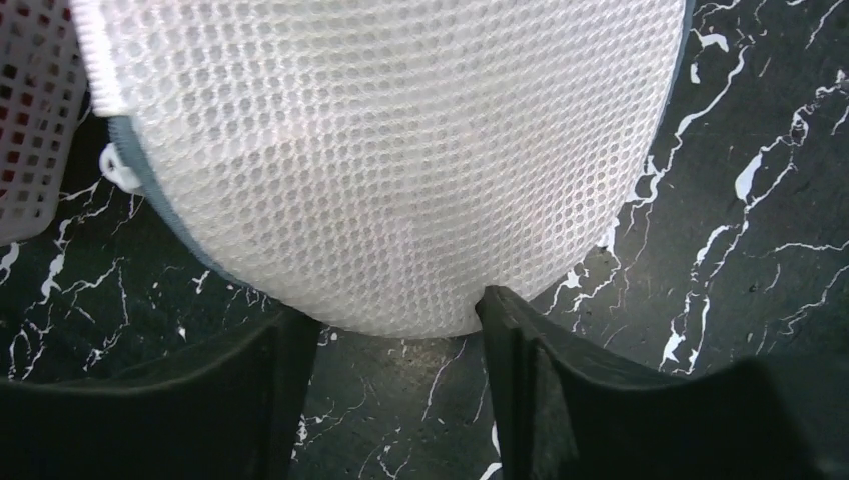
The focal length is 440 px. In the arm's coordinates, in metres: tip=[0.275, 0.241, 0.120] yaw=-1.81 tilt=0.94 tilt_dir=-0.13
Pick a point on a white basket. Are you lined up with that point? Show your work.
White basket: pixel (42, 75)
Where the gripper would land if lowered vertically: (401, 294)
Offset right in the image ≈ -0.206 m
Offset up in the image ≈ 0.115 m
Image right, in the arm's axes = (cos(yaw), sin(yaw)) = (cos(-1.81), sin(-1.81)) = (-0.237, -0.972)
Image up, in the arm's axes = (-sin(yaw), cos(yaw)) = (0.972, -0.237)
Move = offset right * image right + offset up * image up = -0.206 * (-0.237, -0.972) + 0.115 * (0.972, -0.237) = (0.161, 0.173) m
Goal = tip + move = (0.275, 0.241) + (0.161, 0.173) = (0.436, 0.414) m
Length of the move = sqrt(0.161^2 + 0.173^2) = 0.236 m
Lined up (within 0.02 m)? 0.236 >= 0.02, so no
